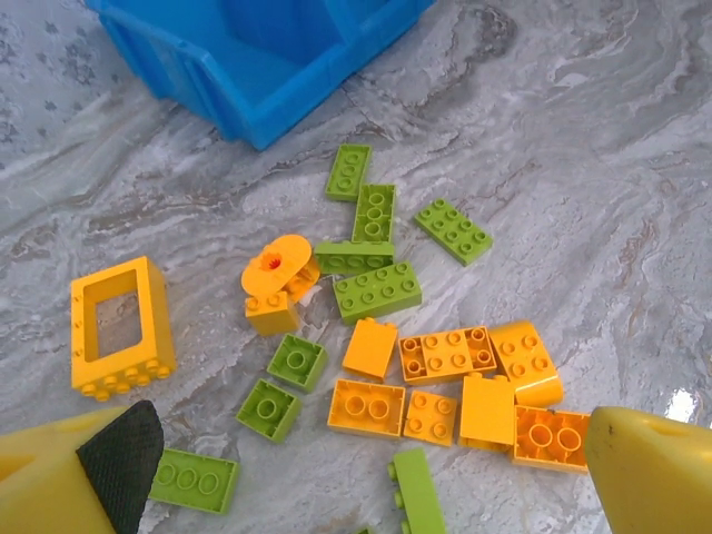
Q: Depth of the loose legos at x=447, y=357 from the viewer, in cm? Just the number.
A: 30.5
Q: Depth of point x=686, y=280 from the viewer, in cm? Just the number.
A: 33.1
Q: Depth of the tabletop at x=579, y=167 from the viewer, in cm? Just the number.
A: 40.1
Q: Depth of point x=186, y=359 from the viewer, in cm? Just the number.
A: 34.6
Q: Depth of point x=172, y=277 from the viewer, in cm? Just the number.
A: 39.0
